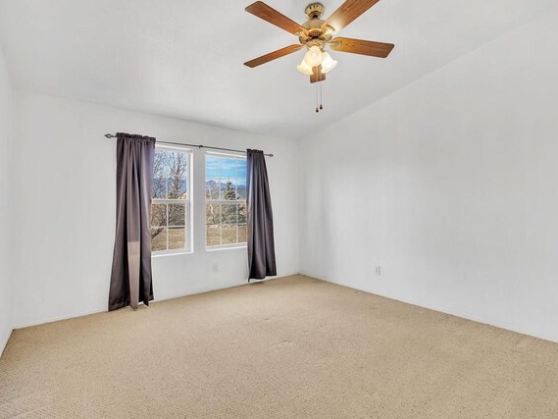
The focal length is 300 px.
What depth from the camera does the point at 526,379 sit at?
2032 mm

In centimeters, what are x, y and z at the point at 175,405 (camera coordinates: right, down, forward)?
(-64, 121, 188)

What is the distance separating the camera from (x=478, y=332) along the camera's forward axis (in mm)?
2804

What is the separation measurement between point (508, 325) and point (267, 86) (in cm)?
355

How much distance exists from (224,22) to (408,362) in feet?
10.0

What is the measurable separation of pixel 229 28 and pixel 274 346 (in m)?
2.71

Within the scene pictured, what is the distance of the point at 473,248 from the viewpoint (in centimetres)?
310

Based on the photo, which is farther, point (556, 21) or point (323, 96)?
point (323, 96)

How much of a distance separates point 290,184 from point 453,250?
2.84 metres

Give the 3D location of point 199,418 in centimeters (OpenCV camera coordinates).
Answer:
(-46, 121, 176)

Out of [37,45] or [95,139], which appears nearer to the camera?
[37,45]

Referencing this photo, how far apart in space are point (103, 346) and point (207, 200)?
2274 mm

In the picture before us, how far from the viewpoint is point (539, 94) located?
2.66 metres

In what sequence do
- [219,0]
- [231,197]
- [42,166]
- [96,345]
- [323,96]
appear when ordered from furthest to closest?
[231,197] > [323,96] > [42,166] > [96,345] > [219,0]

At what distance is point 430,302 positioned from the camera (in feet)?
11.4

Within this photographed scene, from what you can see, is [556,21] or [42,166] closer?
[556,21]

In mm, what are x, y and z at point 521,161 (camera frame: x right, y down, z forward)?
(2322, -460, 2770)

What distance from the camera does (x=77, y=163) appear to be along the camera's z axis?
3421 millimetres

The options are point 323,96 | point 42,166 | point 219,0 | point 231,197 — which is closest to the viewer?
point 219,0

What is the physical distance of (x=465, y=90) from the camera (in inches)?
124

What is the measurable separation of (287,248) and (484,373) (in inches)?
136

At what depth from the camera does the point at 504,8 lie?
2.52 metres

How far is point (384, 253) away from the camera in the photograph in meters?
3.97
